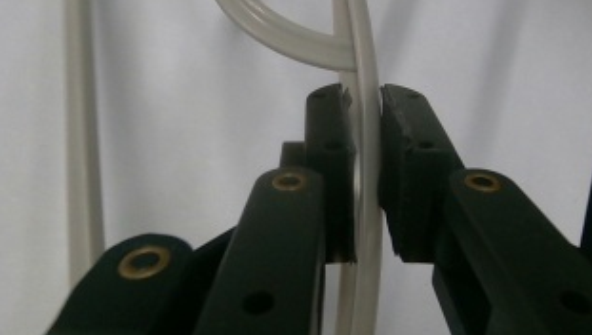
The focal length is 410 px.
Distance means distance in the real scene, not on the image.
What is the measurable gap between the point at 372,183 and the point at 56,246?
12.7 cm

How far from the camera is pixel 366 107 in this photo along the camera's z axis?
0.099 metres

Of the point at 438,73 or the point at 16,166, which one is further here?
the point at 438,73

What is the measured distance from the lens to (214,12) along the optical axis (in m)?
0.191

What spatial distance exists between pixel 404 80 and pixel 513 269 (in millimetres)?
149

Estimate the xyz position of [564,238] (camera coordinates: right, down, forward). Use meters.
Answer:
(0.041, 0.011, 0.059)

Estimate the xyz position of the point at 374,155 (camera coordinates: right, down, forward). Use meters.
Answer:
(0.019, -0.003, 0.099)

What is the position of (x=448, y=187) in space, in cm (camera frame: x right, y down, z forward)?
(2.9, 0.4, 7.5)

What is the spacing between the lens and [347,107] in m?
0.100

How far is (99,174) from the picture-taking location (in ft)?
0.558

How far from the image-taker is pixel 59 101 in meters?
0.176

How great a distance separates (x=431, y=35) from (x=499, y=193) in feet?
0.487

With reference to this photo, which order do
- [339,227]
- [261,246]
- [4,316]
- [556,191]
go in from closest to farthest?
[261,246] → [339,227] → [4,316] → [556,191]

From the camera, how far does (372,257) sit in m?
0.096

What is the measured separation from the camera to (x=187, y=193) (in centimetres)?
17.2

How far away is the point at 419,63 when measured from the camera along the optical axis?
0.637ft

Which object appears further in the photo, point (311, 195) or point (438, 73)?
point (438, 73)

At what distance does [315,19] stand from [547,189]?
136 millimetres

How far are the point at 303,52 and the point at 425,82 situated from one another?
4.34 inches

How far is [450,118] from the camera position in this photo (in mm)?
189

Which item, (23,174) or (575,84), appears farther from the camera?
(575,84)

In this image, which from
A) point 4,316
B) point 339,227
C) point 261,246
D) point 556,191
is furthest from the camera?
point 556,191
